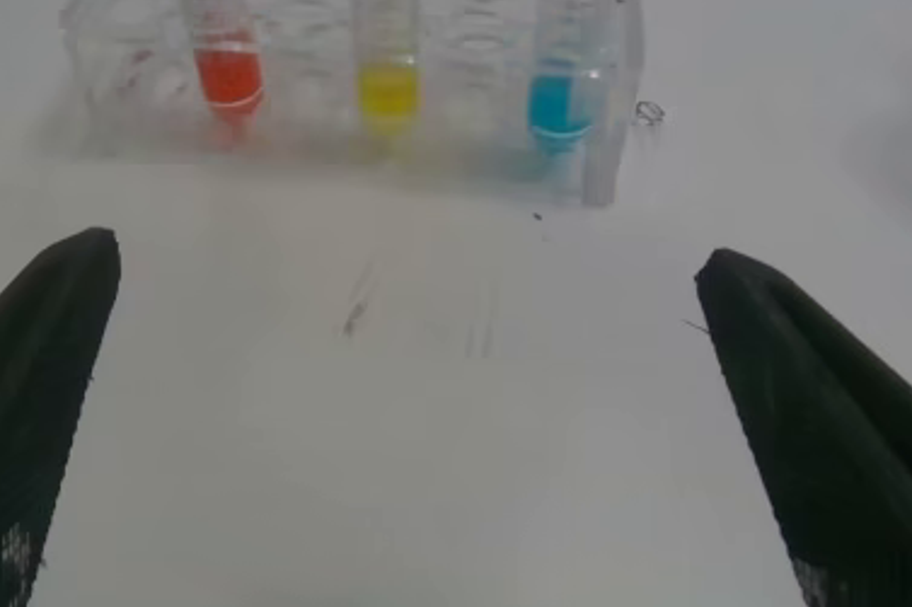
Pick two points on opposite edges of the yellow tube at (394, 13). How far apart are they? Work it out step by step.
Actual span ≈ 2.7 cm
Edge pixels: (351, 13), (419, 13)
Apparent span = 419 - 351 = 68 px
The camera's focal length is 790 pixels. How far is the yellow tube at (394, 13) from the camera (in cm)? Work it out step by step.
Distance from the camera = focal length × actual span / apparent span = 790 × 2.7 / 68 = 31.4 cm
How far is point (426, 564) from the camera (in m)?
0.254
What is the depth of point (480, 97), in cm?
35.4
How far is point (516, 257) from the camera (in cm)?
33.0
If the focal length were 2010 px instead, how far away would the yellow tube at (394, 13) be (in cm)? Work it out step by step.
Distance from the camera = focal length × actual span / apparent span = 2010 × 2.7 / 68 = 79.8 cm
